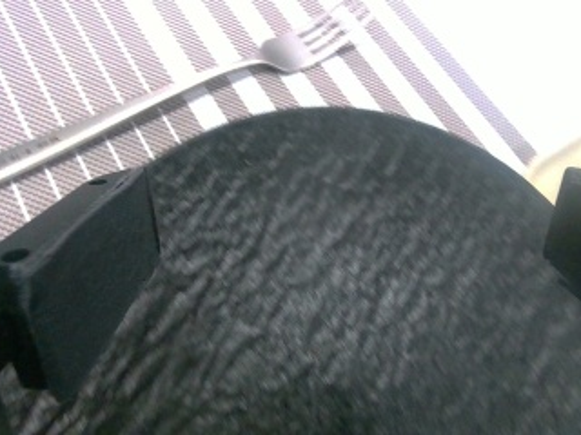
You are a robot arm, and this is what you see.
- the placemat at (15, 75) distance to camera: 7.2 in
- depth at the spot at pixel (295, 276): 5.6 in
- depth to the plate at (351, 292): 5.6 in
